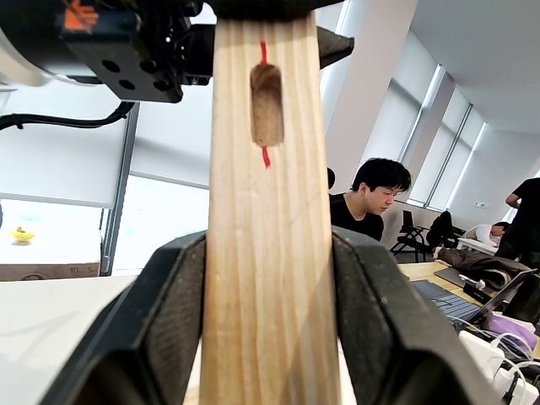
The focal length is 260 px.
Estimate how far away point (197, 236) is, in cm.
8.4
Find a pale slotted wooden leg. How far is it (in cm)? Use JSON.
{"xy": [271, 350], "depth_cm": 7.5}
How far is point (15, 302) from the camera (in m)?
0.394
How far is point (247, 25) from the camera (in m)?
0.100
